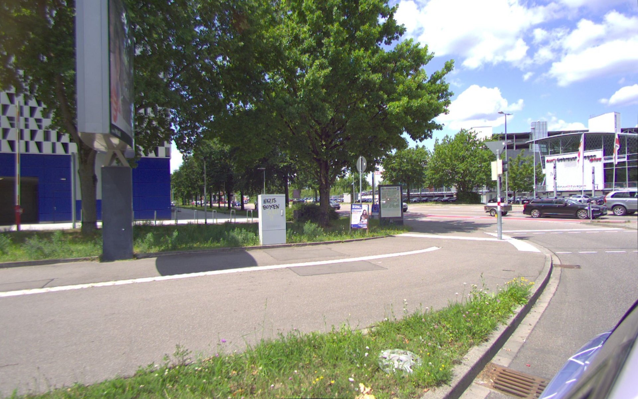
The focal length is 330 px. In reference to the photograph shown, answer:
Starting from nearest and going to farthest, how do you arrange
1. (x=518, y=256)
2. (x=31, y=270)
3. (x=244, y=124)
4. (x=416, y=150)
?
1. (x=31, y=270)
2. (x=518, y=256)
3. (x=244, y=124)
4. (x=416, y=150)

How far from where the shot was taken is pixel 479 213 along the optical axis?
96.2 ft

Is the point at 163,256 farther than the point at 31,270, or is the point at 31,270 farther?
the point at 163,256

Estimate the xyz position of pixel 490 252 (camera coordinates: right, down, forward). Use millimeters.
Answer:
(4654, 1457, 8729)

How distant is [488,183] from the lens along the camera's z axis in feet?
192

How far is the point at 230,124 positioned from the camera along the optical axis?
50.8 feet

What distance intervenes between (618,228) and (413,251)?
12.9 metres

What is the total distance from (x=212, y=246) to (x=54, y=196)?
20.4 meters

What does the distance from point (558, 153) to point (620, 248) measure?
61.6 meters

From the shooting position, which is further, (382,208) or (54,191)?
(54,191)

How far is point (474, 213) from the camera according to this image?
29.7 metres

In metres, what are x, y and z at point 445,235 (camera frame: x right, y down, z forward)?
(5.41, 1.58, 13.61)

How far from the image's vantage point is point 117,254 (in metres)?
7.78

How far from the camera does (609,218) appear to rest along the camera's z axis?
20.6 m

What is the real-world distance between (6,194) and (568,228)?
133 ft

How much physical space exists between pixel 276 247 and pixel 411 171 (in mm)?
61998

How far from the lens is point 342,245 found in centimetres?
1007

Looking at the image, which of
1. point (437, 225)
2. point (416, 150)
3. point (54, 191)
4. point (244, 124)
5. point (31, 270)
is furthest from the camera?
point (416, 150)

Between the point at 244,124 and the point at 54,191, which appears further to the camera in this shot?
the point at 54,191

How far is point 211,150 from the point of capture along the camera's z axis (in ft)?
172

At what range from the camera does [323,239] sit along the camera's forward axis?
418 inches

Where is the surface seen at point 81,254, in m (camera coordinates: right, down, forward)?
(-5.62, 1.37, 7.96)

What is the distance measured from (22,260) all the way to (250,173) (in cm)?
3131
